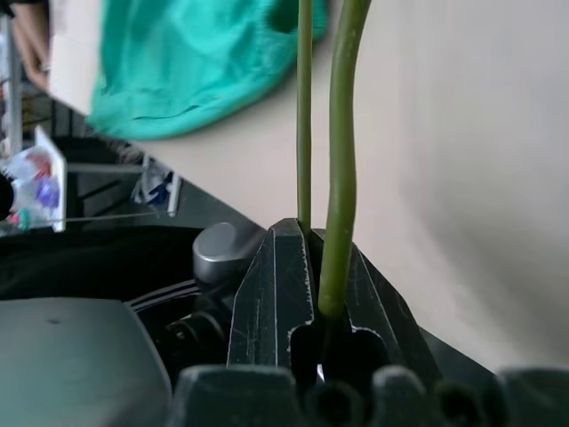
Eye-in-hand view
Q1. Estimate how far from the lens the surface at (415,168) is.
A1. 14.7cm

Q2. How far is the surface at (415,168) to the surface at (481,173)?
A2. 2.5cm

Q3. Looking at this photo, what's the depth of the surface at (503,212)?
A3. 12.8cm

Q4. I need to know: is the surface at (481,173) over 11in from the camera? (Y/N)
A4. N

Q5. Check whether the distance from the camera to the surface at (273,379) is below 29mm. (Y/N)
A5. N

